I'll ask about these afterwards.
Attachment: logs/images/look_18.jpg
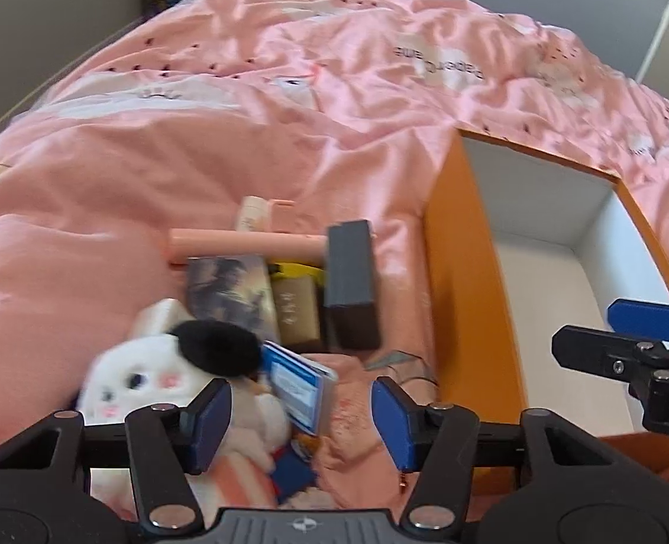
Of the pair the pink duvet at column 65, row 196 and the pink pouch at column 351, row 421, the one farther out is the pink pouch.
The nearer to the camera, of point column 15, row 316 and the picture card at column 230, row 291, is point column 15, row 316.
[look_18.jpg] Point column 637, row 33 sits 161.3 cm from the camera.
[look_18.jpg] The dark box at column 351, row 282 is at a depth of 32.4 cm.
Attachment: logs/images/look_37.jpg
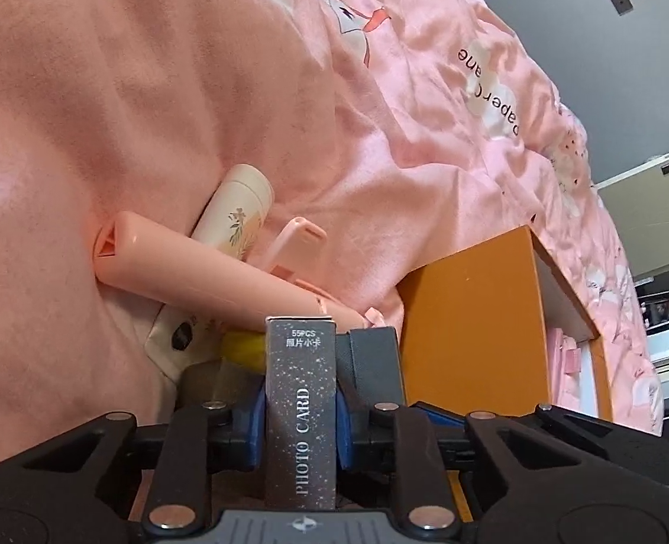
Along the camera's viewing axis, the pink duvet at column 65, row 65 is 10.6 cm out.
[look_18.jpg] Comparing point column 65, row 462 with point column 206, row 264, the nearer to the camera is point column 65, row 462.
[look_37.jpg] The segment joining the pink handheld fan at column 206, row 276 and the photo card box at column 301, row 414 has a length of 6.6 cm.
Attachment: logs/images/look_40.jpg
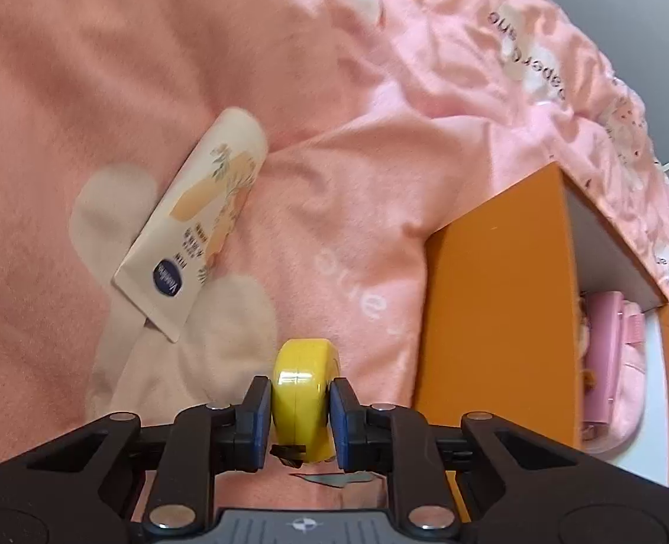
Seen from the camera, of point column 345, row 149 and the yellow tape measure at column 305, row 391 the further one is point column 345, row 149.
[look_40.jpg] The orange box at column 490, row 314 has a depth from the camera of 22.6 cm.
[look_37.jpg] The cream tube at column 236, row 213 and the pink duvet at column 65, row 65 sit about 11.8 cm from each other.
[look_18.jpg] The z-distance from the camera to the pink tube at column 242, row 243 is 34.8 cm.
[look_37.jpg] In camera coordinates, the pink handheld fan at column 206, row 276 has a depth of 16.3 cm.
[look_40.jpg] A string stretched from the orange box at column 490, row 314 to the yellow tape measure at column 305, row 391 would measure 13.2 cm.
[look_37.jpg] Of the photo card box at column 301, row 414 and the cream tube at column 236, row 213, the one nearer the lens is the photo card box.
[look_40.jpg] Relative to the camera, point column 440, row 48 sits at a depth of 38.1 cm.
